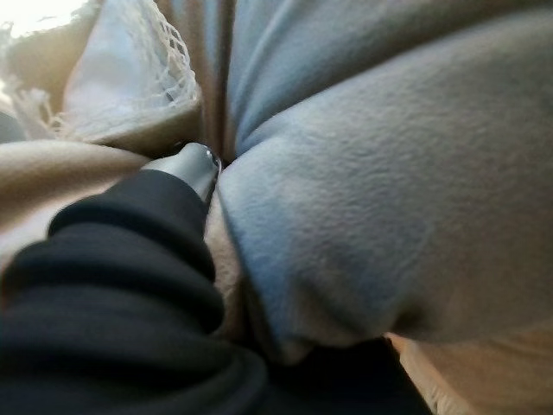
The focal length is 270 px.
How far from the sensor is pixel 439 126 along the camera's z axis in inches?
2.24

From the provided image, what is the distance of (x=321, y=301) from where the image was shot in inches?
2.45

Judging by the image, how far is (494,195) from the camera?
0.183ft

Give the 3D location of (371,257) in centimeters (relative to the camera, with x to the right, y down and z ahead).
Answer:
(2.5, 1.4, 5.9)

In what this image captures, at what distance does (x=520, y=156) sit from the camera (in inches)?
2.15

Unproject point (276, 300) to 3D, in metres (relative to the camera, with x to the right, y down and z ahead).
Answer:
(0.004, 0.025, 0.063)

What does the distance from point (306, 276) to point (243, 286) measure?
0.016 m

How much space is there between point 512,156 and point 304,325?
0.055 meters

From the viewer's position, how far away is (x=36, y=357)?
0.140 feet

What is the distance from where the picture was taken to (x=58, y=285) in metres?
0.050

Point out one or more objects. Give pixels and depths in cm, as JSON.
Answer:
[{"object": "cushion", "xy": [388, 190], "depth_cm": 5.8}]

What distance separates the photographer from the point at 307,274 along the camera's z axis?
6.1 cm

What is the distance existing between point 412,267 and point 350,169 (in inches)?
0.94

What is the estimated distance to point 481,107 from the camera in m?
0.055
